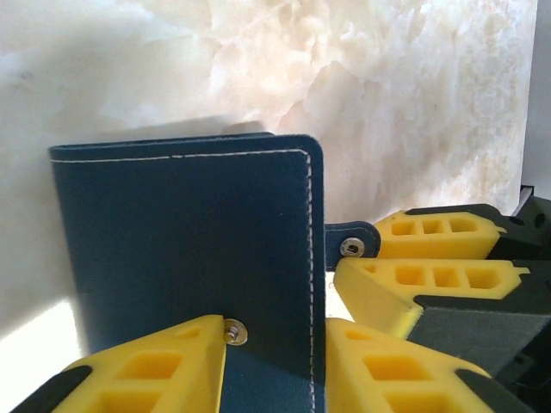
Q: Ignoring left-right and up-down, how far ahead of the fingers along the tool axis is the stitched navy cover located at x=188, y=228 (mm)? Just the number.
A: 6
Q: To center the stitched navy cover on the gripper's axis, what sideways and vertical motion is required (mm)? Just the number. Use signs: + is right and down.
A: (-22, -30)
